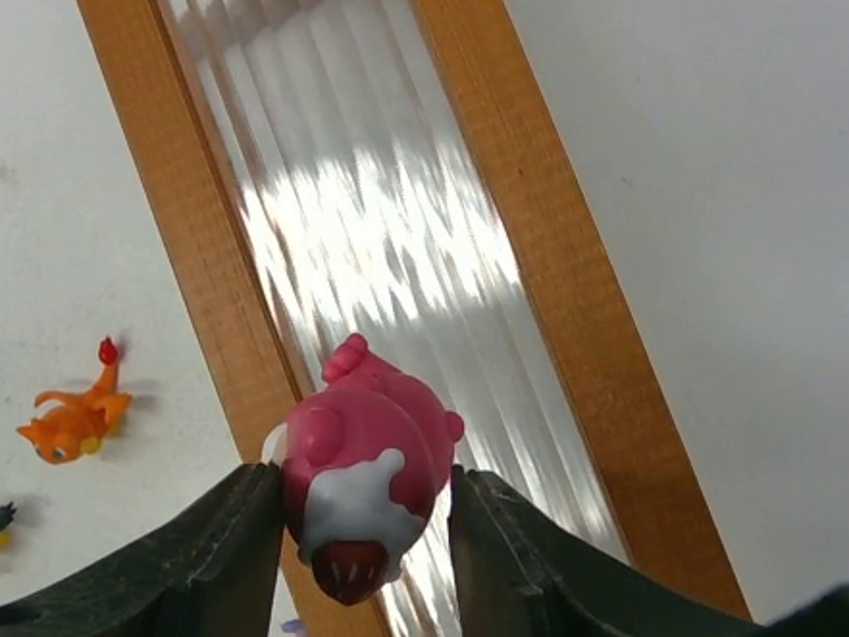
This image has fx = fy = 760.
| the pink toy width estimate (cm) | 3 |
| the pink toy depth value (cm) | 14 |
